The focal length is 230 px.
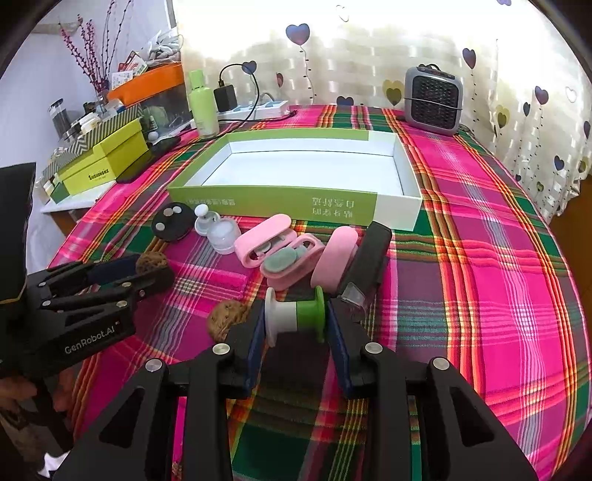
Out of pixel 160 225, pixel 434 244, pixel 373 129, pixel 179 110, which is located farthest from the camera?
pixel 179 110

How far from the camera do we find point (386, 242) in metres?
0.144

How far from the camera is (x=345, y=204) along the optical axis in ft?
0.572

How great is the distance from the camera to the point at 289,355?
12.4cm

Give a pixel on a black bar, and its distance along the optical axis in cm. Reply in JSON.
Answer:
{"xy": [368, 255], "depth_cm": 13.6}

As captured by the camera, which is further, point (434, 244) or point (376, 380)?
point (434, 244)

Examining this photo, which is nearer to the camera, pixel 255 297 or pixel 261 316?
pixel 261 316

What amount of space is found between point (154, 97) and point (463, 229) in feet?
2.424

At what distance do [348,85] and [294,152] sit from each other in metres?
0.366

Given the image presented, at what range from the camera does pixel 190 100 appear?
348 millimetres

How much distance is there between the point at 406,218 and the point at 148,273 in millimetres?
204

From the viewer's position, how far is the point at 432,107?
30.8 centimetres

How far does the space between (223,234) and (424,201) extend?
0.193 metres

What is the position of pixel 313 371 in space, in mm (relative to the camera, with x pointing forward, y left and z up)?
(115, -11, -70)

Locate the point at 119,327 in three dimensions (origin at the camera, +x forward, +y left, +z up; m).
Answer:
(0.090, 0.093, -0.042)

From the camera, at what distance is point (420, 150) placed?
0.939 ft

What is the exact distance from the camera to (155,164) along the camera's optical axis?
362 millimetres

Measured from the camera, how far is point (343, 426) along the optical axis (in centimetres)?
9.1
